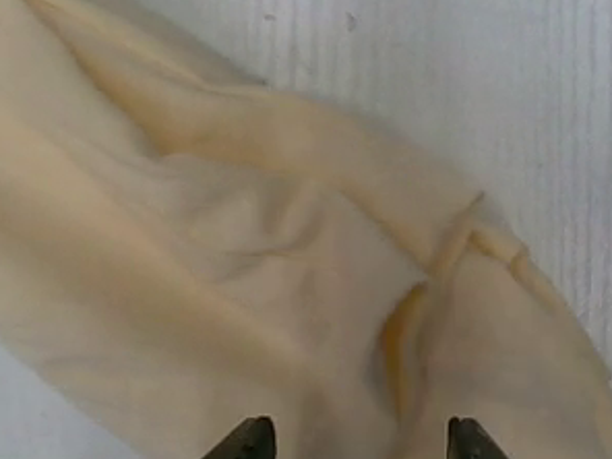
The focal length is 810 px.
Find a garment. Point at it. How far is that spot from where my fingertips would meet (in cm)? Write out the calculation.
Where the fingertips would meet: pixel (363, 429), depth ≈ 14.8 cm
Garment: pixel (209, 249), depth ≈ 17.5 cm
Ahead = object depth − fingertip depth = 17.5 − 14.8 = 2.7 cm
Right of the fingertips ≈ -3.5 cm
Down from the fingertips ≈ -3.5 cm
Total distance = √(ahead² + right² + down²) = √(2.7² + (-3.5)² + (-3.5)²) = 5.6 cm
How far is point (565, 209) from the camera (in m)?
0.180
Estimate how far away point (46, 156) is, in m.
0.174
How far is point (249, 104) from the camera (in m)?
0.172
